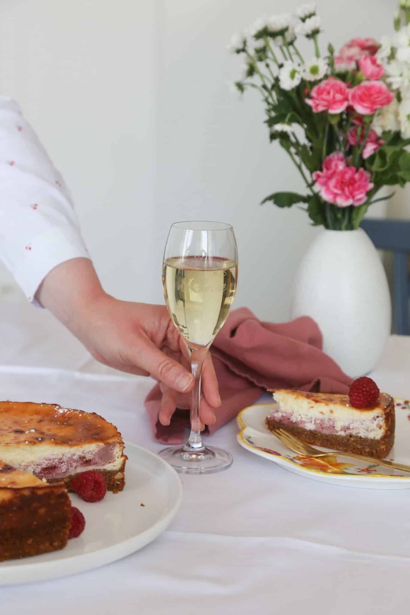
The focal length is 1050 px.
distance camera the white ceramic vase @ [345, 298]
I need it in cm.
111.4 cm

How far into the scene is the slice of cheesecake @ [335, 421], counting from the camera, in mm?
903 mm

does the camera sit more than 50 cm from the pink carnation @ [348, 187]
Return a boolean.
true

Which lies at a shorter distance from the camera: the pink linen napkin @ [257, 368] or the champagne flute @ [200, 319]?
the champagne flute

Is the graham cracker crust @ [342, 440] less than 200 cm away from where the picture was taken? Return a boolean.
true

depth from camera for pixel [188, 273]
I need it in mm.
838 mm

